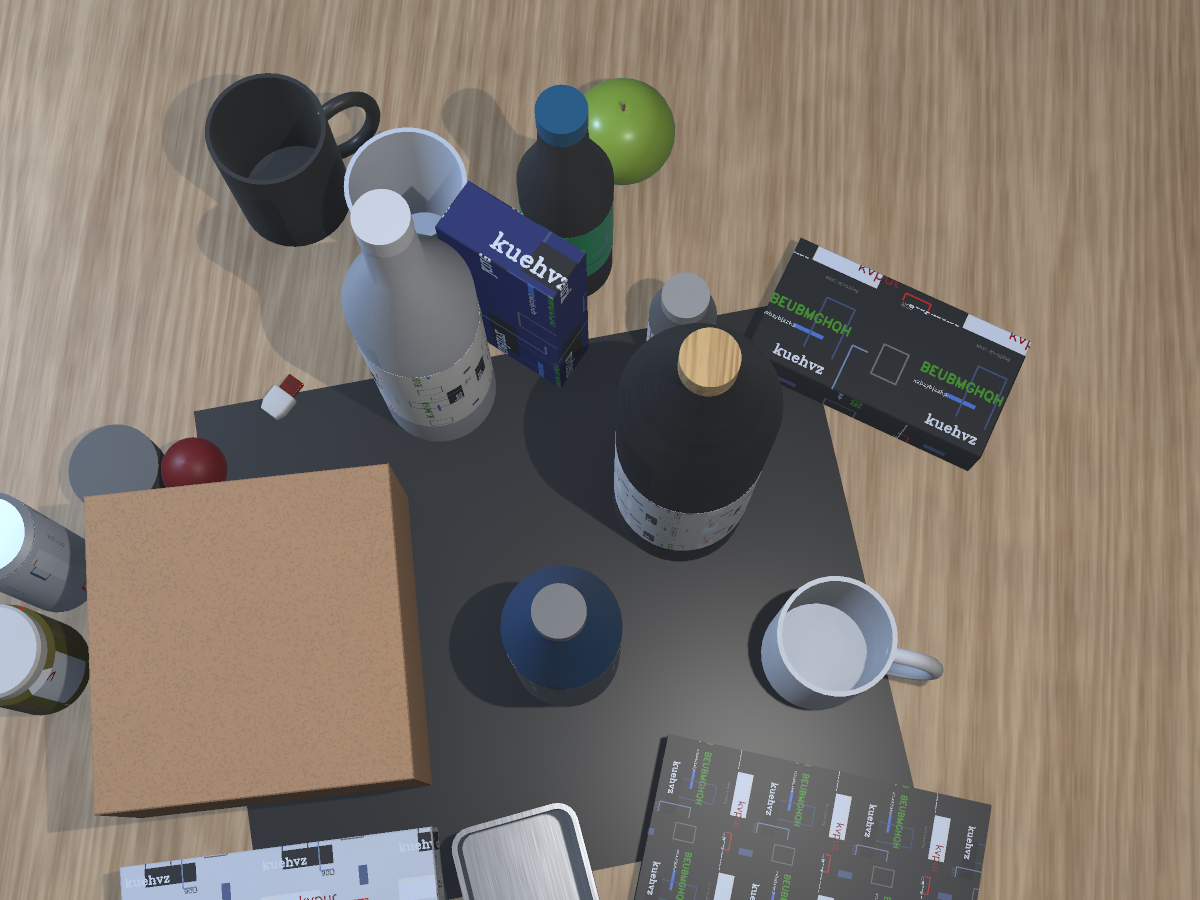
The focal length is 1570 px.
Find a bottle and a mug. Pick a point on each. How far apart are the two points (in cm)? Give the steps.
Bottle: at (692, 438), depth ≈ 79.2 cm
Mug: at (275, 145), depth ≈ 110.3 cm
Difference across the image ≈ 34.5 cm
Depth difference = 110.3 - 79.2 = 31.1 cm
Straight-line distance = sqrt(difference across the image^2 + depth difference^2) = sqrt(34.5^2 + 31.1^2) = 46.4 cm
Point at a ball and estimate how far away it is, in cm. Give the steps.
Location: (193, 463)
Edge pixels: (161, 464), (224, 457)
Apparent size = sqrt((224 - 161)^2 + (464 - 457)^2) = 63 px
Real size ≈ 4.1 cm
Depth = focal length * real size / apparent size = 1570 * 4.1 / 63 = 102.2 cm
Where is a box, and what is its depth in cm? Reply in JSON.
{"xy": [522, 282], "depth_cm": 90.2}
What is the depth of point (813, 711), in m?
1.018
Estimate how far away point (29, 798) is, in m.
1.005
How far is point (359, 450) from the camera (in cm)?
106.1
